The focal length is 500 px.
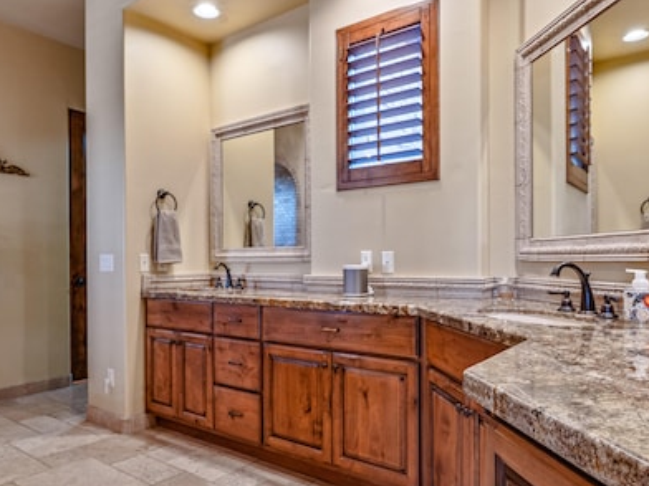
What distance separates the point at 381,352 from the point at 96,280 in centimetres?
217

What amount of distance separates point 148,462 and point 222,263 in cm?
142

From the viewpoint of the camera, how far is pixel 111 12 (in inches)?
130

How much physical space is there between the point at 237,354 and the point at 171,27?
7.70ft

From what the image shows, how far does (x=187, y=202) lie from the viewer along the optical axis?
11.7 ft

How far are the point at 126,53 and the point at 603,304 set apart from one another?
3070 mm

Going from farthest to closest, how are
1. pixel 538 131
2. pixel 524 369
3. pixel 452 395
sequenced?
pixel 538 131 > pixel 452 395 > pixel 524 369

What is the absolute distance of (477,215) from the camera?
244 centimetres

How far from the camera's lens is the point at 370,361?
2222 millimetres

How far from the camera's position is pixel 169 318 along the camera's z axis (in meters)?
3.10

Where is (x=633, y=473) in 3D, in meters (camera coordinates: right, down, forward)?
(0.32, 0.24, 0.53)

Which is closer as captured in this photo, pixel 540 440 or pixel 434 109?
pixel 540 440

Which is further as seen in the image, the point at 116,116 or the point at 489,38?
the point at 116,116

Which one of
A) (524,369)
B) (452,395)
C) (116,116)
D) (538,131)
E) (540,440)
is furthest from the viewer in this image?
(116,116)

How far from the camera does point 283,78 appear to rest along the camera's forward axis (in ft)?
10.9

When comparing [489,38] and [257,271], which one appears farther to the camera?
[257,271]

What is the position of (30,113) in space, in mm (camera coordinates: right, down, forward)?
(-2487, -1098, 4105)

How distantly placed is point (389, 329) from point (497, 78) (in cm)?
138

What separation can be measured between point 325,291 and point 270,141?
3.74ft

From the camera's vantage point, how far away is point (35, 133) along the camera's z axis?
4.13m

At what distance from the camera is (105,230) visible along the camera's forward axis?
3306 millimetres

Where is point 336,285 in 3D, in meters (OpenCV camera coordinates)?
(0.07, 0.25, 2.88)

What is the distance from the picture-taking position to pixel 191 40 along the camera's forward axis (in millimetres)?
3634
